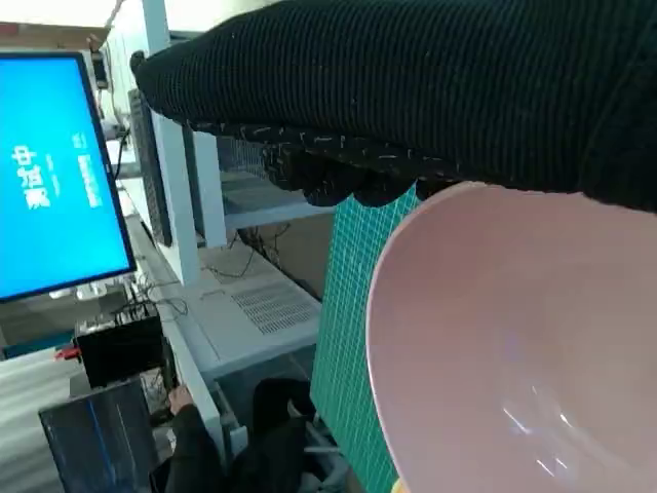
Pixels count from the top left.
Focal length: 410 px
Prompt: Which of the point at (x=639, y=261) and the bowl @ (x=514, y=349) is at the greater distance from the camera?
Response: the bowl @ (x=514, y=349)

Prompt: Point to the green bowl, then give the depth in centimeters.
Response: no green bowl in this image

